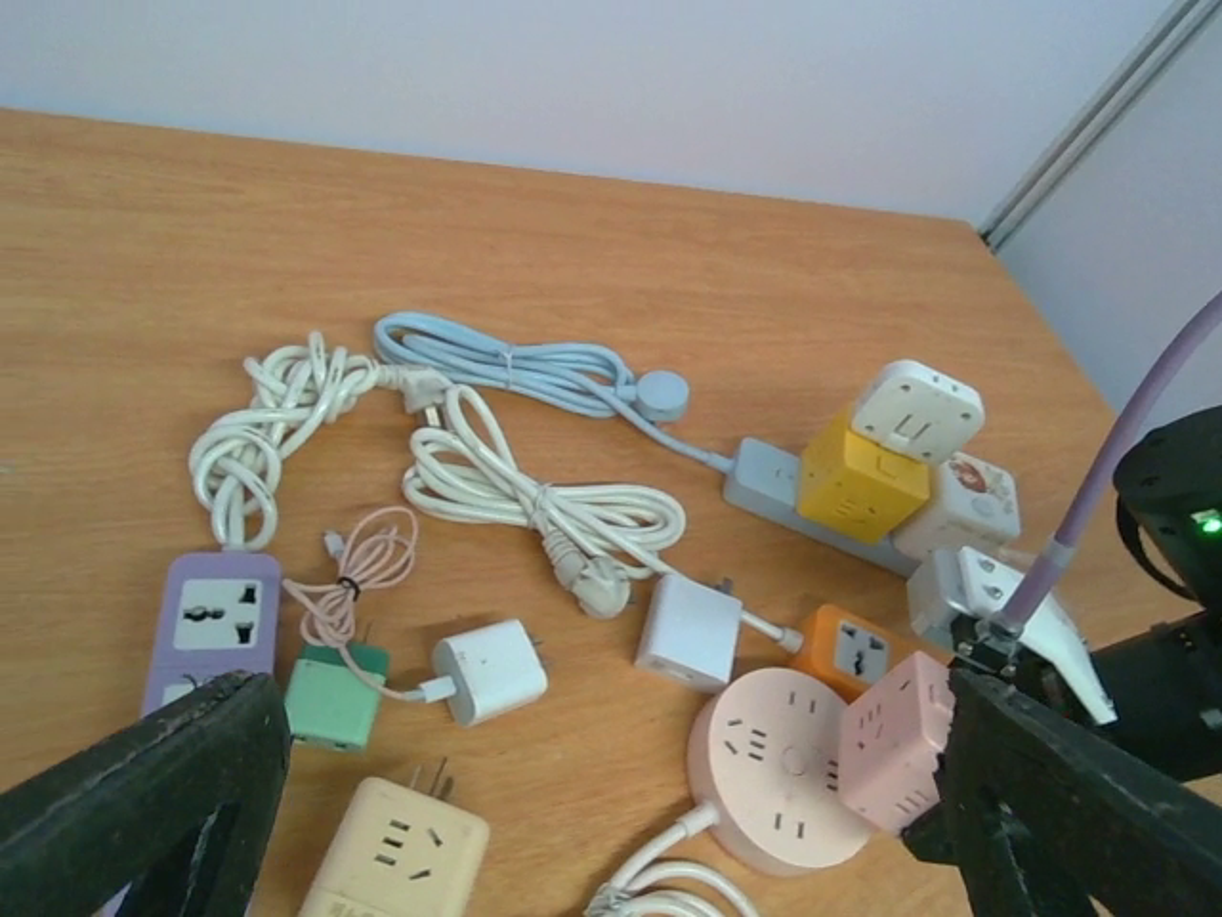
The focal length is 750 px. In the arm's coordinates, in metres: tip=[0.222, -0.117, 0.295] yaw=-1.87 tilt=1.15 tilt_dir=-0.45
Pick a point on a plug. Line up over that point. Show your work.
Plug: pixel (493, 667)
Where the gripper would land: below the image
Gap right in the image ≈ 0.027 m
Gap up in the image ≈ 0.110 m
Image right, in the arm's axes = (cos(yaw), sin(yaw)) = (cos(-1.87), sin(-1.87)) = (-0.295, -0.956)
Image up, in the arm's axes = (-sin(yaw), cos(yaw)) = (0.956, -0.295)
Move = gap right * image right + gap up * image up = 0.027 * (-0.295, -0.956) + 0.110 * (0.956, -0.295) = (0.097, -0.058) m
Goal = tip + move = (0.222, -0.117) + (0.097, -0.058) = (0.319, -0.175) m
Distance to move = sqrt(0.097^2 + (-0.058)^2) = 0.113 m
Lined up to begin with (within 0.02 m)? 0.113 >= 0.02, so no
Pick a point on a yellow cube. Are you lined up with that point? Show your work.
Yellow cube: pixel (860, 488)
Where the gripper would land: below the image
Gap right in the image ≈ 0.230 m
Gap up in the image ≈ 0.236 m
Image right, in the arm's axes = (cos(yaw), sin(yaw)) = (cos(-1.87), sin(-1.87)) = (-0.295, -0.956)
Image up, in the arm's axes = (-sin(yaw), cos(yaw)) = (0.956, -0.295)
Move = gap right * image right + gap up * image up = 0.230 * (-0.295, -0.956) + 0.236 * (0.956, -0.295) = (0.158, -0.289) m
Goal = tip + move = (0.222, -0.117) + (0.158, -0.289) = (0.380, -0.406) m
Distance to move = sqrt(0.158^2 + (-0.289)^2) = 0.329 m
Lined up (within 0.02 m)? 0.329 >= 0.02, so no
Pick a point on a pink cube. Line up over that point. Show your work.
Pink cube: pixel (898, 726)
Where the gripper would land: below the image
Gap right in the image ≈ 0.204 m
Gap up in the image ≈ 0.083 m
Image right, in the arm's axes = (cos(yaw), sin(yaw)) = (cos(-1.87), sin(-1.87)) = (-0.295, -0.956)
Image up, in the arm's axes = (-sin(yaw), cos(yaw)) = (0.956, -0.295)
Move = gap right * image right + gap up * image up = 0.204 * (-0.295, -0.956) + 0.083 * (0.956, -0.295) = (0.019, -0.220) m
Goal = tip + move = (0.222, -0.117) + (0.019, -0.220) = (0.241, -0.337) m
Distance to move = sqrt(0.019^2 + (-0.220)^2) = 0.221 m
Lined up to begin with (within 0.02 m)? 0.221 >= 0.02, so no
